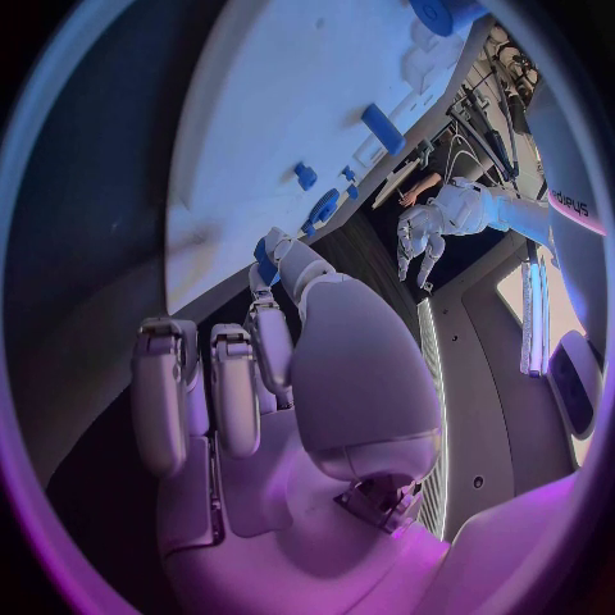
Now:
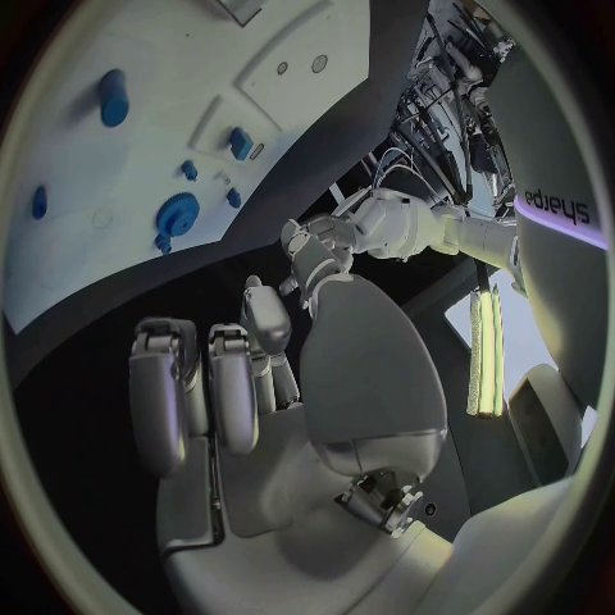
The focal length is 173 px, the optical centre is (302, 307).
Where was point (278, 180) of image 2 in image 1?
[372, 172]
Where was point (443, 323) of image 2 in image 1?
[495, 295]
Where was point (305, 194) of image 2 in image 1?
[379, 178]
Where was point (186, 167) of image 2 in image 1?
[346, 171]
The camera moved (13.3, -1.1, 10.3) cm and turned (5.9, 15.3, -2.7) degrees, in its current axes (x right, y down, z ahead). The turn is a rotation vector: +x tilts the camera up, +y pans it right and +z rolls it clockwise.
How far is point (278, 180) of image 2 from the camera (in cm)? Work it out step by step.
Same point in image 1: (372, 172)
Lens distortion: too large to triangulate
Depth by eye ≈ 33.0 cm
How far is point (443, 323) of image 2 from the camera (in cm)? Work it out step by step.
Same point in image 1: (495, 295)
Lens distortion: too large to triangulate
Depth by eye ≈ 193.6 cm
